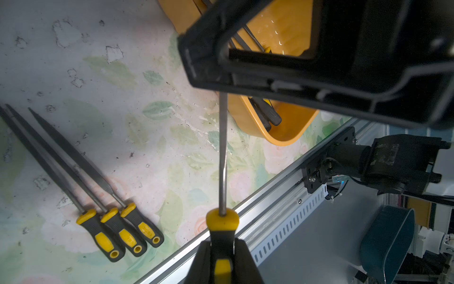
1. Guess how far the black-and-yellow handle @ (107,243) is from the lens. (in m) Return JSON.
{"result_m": 0.16}
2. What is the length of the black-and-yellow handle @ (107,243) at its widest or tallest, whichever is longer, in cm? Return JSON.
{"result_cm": 6}
